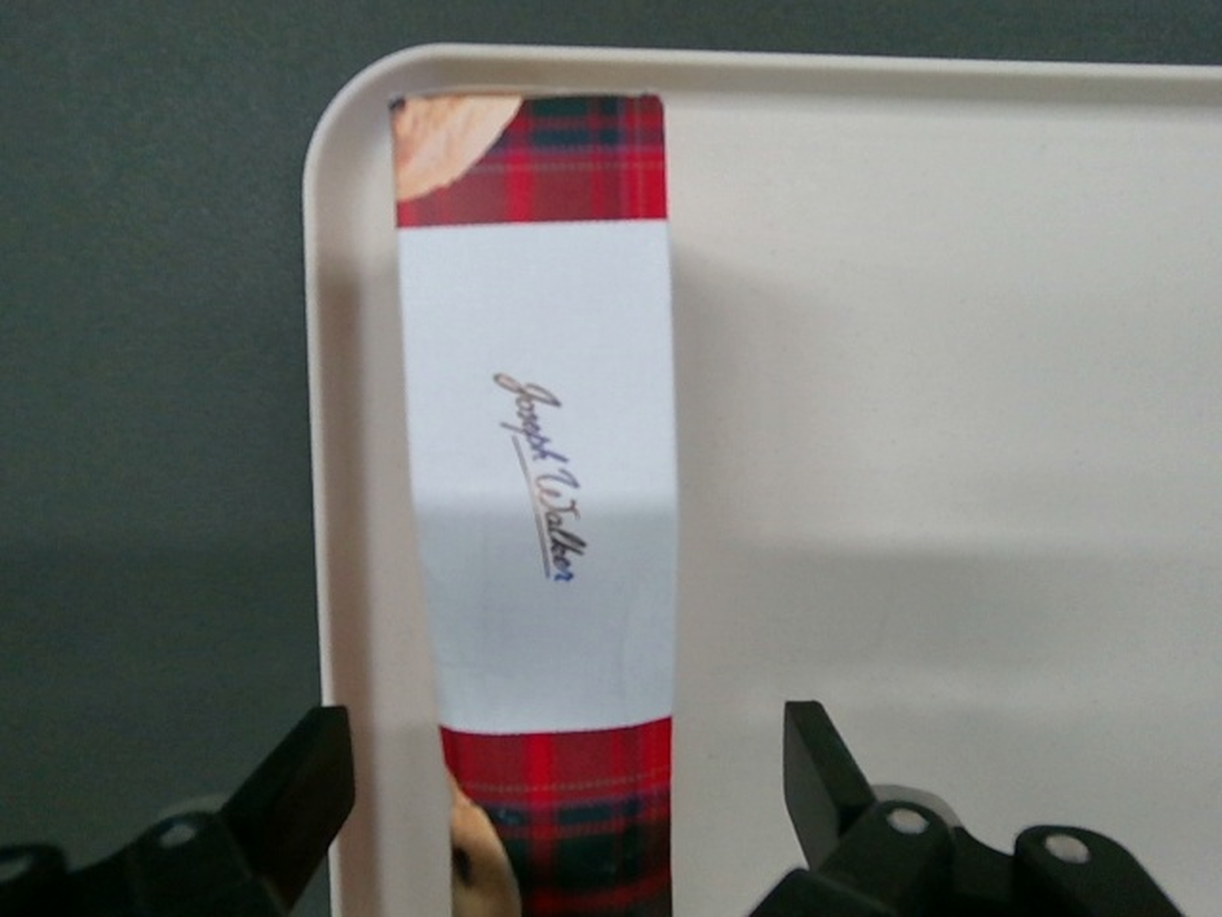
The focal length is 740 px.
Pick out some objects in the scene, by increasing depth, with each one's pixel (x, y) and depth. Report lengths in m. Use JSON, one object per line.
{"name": "red tartan shortbread box", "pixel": [535, 281], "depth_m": 0.103}
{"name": "white plastic tray", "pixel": [949, 335], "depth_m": 0.190}

